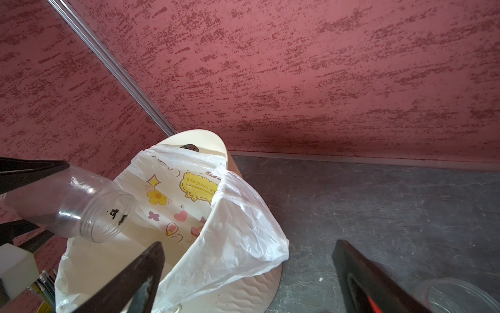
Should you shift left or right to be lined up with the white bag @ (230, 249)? Looks like left.
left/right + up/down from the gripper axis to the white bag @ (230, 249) You'd move 1.9 cm to the left and 8.1 cm down.
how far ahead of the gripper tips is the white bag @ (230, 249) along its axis Approximately 6.2 cm.
